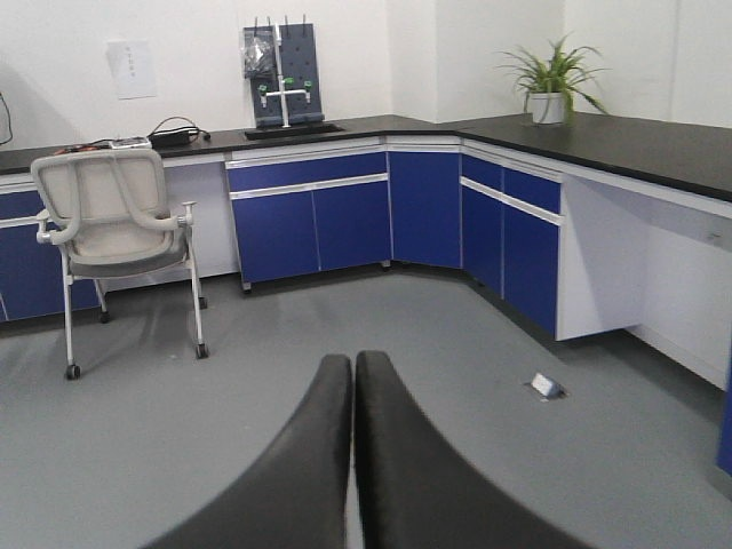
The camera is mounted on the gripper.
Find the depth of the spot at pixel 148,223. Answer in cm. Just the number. 204
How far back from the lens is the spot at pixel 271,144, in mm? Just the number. 2573
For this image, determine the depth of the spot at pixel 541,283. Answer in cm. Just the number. 205
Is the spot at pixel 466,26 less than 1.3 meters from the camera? No
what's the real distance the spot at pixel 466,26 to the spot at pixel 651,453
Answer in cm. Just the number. 198
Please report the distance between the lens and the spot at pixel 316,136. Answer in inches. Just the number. 104
